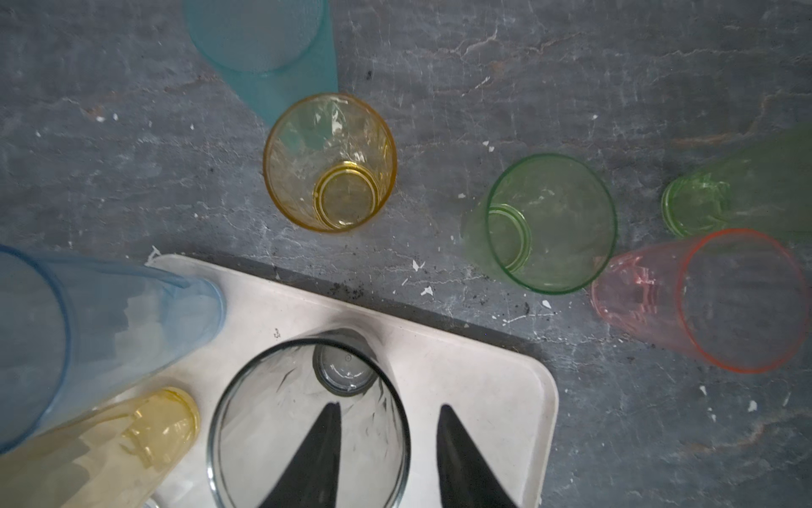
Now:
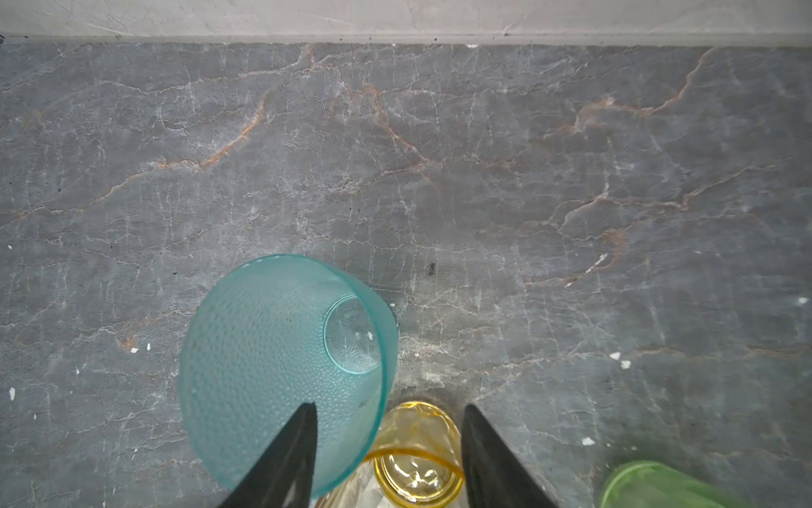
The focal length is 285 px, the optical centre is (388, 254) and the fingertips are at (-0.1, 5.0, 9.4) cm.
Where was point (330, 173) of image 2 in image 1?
out of view
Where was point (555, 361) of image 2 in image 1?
[447, 145]
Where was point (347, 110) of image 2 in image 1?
out of view
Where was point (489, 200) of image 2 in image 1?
[416, 30]
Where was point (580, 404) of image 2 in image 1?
[459, 172]
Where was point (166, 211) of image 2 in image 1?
[134, 2]
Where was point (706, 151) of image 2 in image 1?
[559, 17]
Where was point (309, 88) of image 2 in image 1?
out of view
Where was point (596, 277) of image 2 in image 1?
[481, 91]
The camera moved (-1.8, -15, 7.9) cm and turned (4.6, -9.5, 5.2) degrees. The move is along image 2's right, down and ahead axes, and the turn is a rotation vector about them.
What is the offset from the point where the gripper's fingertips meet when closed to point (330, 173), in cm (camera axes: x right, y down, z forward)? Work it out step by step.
Same point in image 1: out of view, so can't triangulate
Estimated depth ≈ 23.3 cm
Right of the camera ≈ -4.8 cm
Down from the camera ≈ -6.2 cm
Offset = (right, down, depth) − fingertips = (-4.8, -6.2, 23.3) − (-0.1, 5.0, 9.4) = (-4.7, -11.2, 13.9) cm
Between the fingers? no
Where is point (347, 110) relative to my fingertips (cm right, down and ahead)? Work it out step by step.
Same point in image 1: out of view, so can't triangulate
Estimated depth ≈ 23.8 cm
Right of the camera ≈ -3.4 cm
Down from the camera ≈ -11.3 cm
Offset = (right, down, depth) − fingertips = (-3.4, -11.3, 23.8) − (-0.1, 5.0, 9.4) = (-3.3, -16.3, 14.4) cm
Between the fingers? no
